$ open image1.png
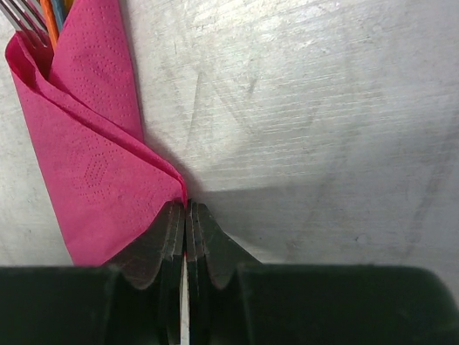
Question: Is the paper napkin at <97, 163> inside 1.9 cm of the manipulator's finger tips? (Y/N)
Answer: N

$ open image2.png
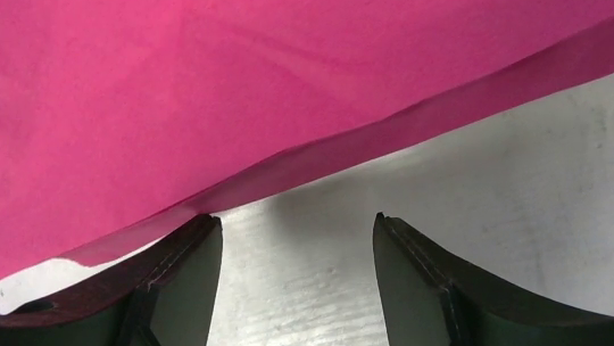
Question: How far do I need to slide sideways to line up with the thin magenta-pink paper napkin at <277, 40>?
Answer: Close to 0.2 cm left.

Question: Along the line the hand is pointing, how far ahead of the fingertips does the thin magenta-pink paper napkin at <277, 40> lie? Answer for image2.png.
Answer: Roughly 1.6 cm.

